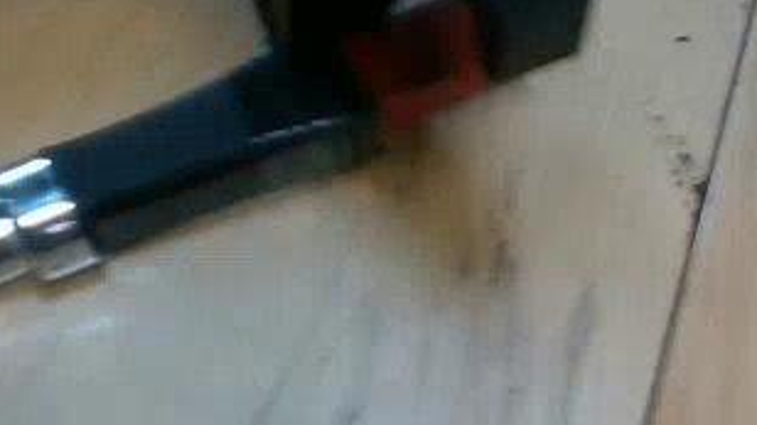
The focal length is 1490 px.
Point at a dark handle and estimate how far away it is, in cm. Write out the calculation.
Position in the image: (286, 124)
Endpoints: (80, 211), (357, 89)
Size in the image = √((357 - 80)² + (211 - 89)²) = 303 px
Actual size ≈ 6.7 cm
Depth = focal length · actual size / size in the image = 1490 · 6.7 / 303 = 32.9 cm
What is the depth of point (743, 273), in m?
0.36
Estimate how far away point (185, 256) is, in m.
0.34
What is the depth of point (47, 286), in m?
0.33
